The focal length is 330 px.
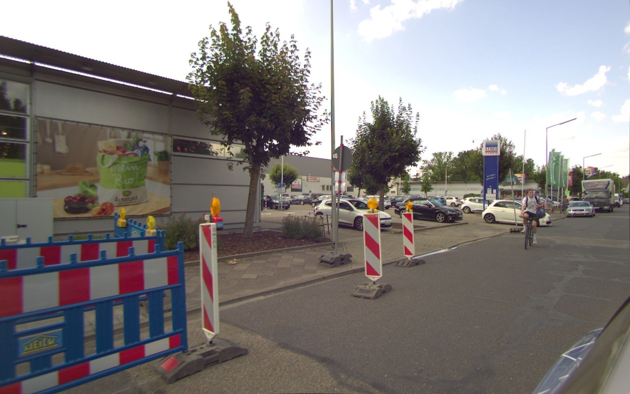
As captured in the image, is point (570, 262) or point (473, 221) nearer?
point (570, 262)

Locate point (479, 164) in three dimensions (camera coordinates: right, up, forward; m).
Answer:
(15.84, 2.65, 30.56)

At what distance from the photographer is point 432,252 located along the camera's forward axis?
10.1 m

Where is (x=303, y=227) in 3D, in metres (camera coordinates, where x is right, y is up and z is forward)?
(-0.27, -1.11, 11.12)

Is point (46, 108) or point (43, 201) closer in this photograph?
point (43, 201)

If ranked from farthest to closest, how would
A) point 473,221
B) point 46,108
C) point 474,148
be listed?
point 474,148
point 473,221
point 46,108

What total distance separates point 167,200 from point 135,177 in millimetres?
1326

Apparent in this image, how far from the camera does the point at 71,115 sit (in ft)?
31.8

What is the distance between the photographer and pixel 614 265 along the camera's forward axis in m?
7.15

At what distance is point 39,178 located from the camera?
912cm

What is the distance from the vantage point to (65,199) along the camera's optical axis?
953 centimetres

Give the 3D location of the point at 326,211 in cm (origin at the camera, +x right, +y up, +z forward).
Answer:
(81, -88, 1631)

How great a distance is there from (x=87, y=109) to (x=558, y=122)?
38460 millimetres

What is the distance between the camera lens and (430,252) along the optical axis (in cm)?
1008

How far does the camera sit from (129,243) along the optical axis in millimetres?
4527

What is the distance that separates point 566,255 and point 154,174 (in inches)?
497

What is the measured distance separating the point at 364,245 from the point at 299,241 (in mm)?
2116

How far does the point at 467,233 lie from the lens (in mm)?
14249

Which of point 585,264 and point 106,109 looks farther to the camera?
point 106,109

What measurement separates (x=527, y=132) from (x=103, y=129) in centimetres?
3063

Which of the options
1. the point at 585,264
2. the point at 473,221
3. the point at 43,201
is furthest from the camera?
the point at 473,221

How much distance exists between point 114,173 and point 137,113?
2117 mm

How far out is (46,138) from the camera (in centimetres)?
921
